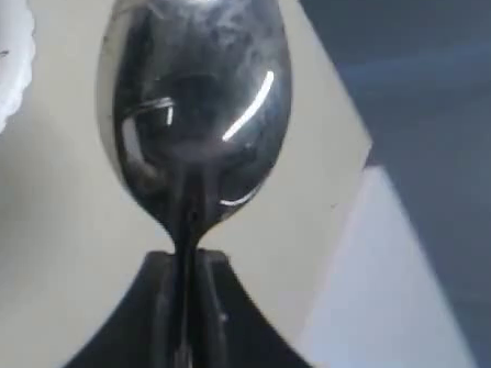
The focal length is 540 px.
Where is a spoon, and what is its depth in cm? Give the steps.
Position in the image: (196, 75)
Opposite edges: (111, 159), (276, 159)
Apparent size = 276 - 111 = 165 px
True size ~ 3.5 cm
Depth = focal length * true size / apparent size = 540 * 3.5 / 165 = 11.5 cm
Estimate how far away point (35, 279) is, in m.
0.34
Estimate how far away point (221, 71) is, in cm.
11.0
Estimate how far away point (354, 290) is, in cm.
60.0
